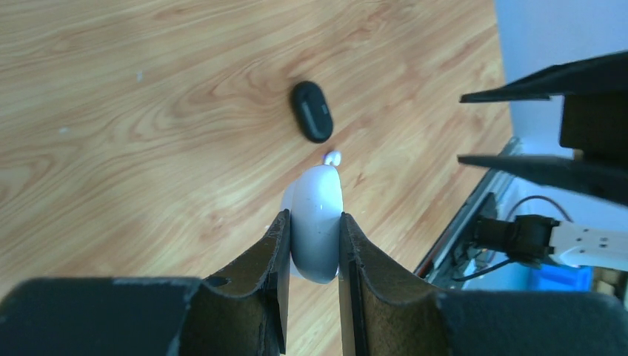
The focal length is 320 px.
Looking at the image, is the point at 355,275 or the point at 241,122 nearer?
the point at 355,275

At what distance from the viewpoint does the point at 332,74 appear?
0.371 meters

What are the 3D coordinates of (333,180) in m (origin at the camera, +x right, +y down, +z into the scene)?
(0.006, 0.000, 0.141)

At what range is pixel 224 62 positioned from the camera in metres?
0.285

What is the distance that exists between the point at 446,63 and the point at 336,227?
0.500 metres

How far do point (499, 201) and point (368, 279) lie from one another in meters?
0.764

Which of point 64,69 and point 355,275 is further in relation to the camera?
point 64,69

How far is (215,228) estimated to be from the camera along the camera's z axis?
0.293 meters

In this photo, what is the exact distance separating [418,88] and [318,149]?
22.0 centimetres

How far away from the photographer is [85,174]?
226mm

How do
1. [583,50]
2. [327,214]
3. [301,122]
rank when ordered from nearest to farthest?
1. [327,214]
2. [301,122]
3. [583,50]

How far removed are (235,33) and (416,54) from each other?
29.5 cm

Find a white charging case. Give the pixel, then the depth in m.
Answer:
(317, 248), 0.130 m

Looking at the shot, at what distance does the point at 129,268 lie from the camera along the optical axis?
0.250m

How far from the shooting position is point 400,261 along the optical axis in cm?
49.2

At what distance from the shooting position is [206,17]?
0.272 metres

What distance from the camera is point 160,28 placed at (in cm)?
24.9

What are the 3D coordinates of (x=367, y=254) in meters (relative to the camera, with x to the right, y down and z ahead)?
(0.015, 0.022, 0.098)
